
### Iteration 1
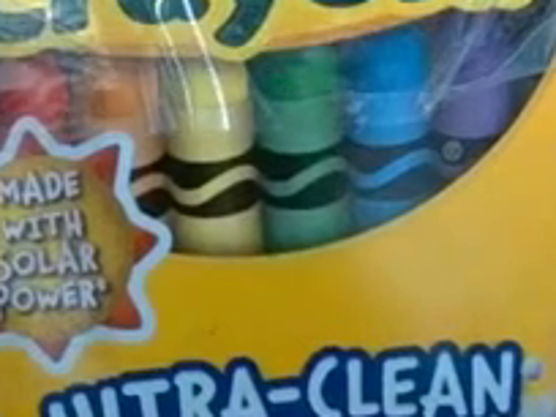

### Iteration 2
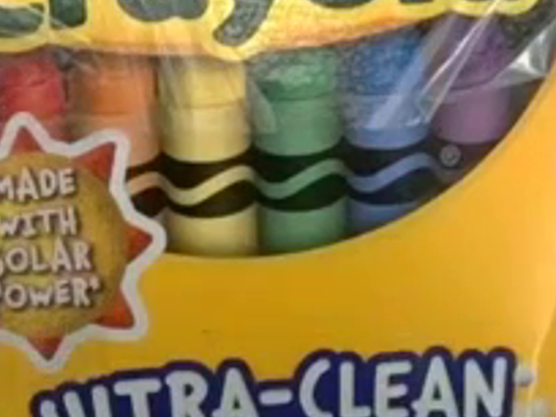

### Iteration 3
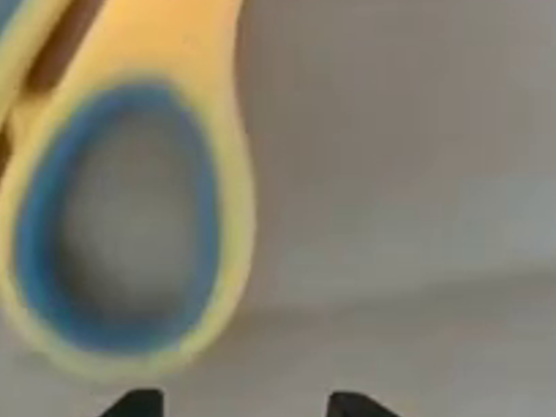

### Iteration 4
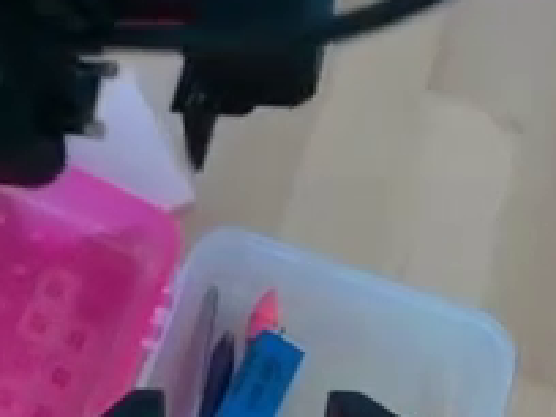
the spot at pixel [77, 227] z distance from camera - 37.2 centimeters
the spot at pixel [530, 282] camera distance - 40.3 centimeters
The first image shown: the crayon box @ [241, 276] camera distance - 7.8 centimeters
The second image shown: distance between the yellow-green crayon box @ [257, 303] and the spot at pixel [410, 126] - 2.0 centimeters
